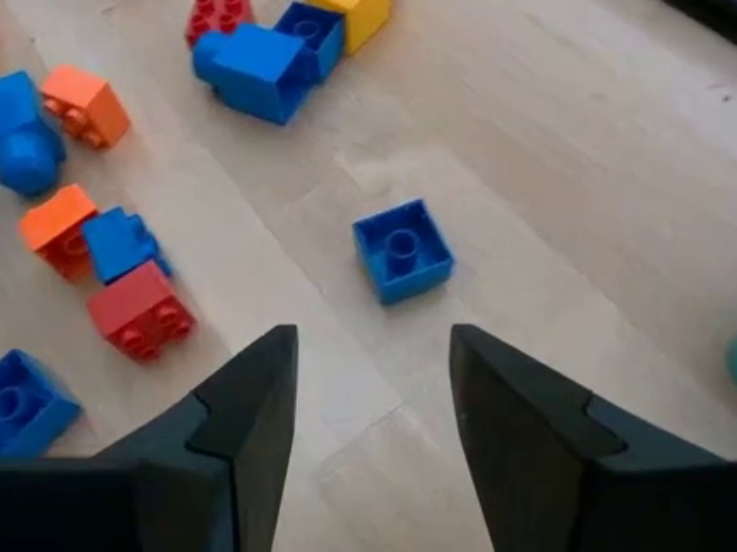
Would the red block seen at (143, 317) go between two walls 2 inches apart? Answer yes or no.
Yes
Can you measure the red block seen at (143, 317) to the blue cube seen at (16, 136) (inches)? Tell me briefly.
Approximately 4.9 inches.
